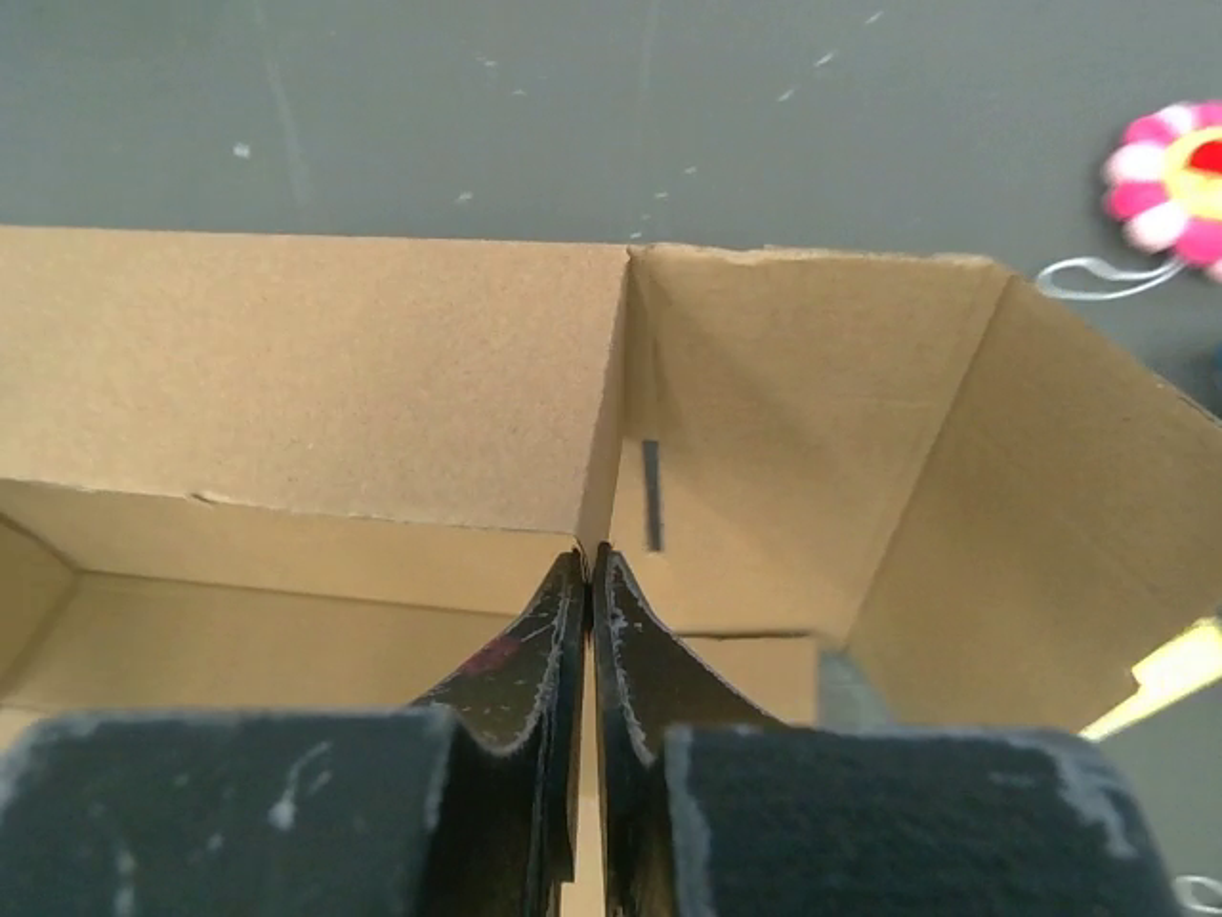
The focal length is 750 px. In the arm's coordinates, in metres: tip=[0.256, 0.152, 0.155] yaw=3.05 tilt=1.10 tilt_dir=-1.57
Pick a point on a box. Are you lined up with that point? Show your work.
Box: at (298, 463)
Spot straight below the gripper: (592, 566)
Offset right in the image ≈ -0.052 m
Offset up in the image ≈ 0.018 m
Image right, in the arm's axes = (cos(yaw), sin(yaw)) = (cos(3.05), sin(3.05)) = (-0.996, 0.091)
Image up, in the arm's axes = (-sin(yaw), cos(yaw)) = (-0.091, -0.996)
Move = offset right * image right + offset up * image up = -0.052 * (-0.996, 0.091) + 0.018 * (-0.091, -0.996) = (0.050, -0.023) m
New position = tip + move = (0.256, 0.152) + (0.050, -0.023) = (0.306, 0.129) m
Distance to move = sqrt(0.050^2 + (-0.023)^2) = 0.055 m
Lined up (within 0.02 m)? 0.055 >= 0.02, so no
